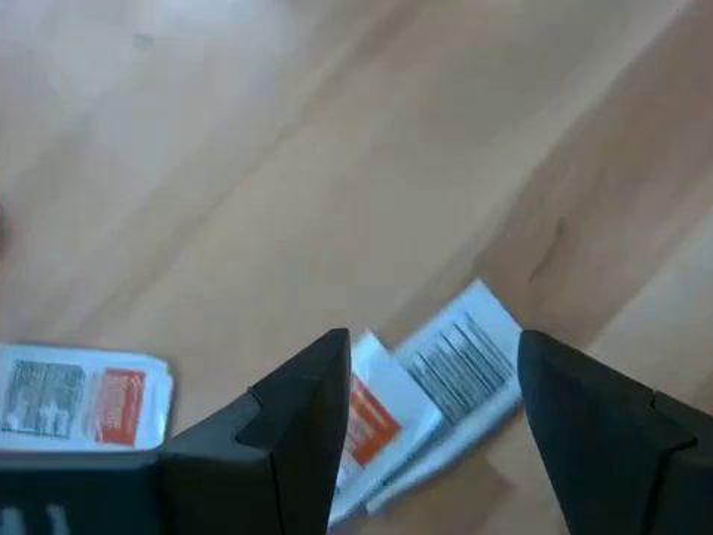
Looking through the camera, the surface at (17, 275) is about 17 centimetres away.
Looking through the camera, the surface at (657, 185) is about 13 centimetres away.
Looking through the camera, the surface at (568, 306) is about 13 centimetres away.
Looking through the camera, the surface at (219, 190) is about 16 centimetres away.
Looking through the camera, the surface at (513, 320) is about 13 centimetres away.
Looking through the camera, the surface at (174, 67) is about 18 centimetres away.
